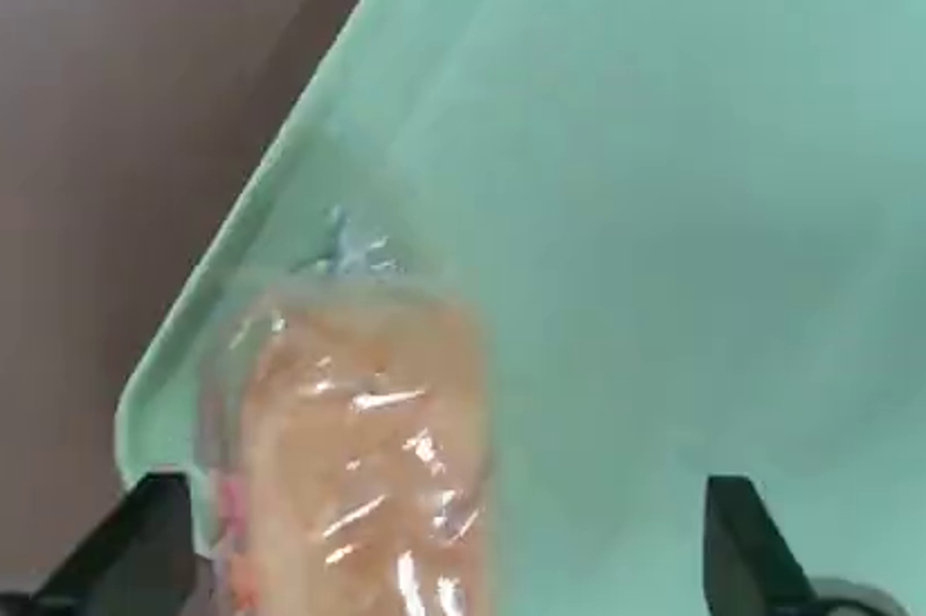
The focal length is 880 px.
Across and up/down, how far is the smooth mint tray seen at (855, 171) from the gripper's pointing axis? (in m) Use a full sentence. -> In the gripper's own frame, pointing the fingers straight at the smooth mint tray seen at (855, 171) calls for a shift of 0.107 m to the right and 0.048 m up.
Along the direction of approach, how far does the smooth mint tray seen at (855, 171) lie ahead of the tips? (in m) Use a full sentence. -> The approach-axis offset between the TCP and the smooth mint tray seen at (855, 171) is 0.098 m.
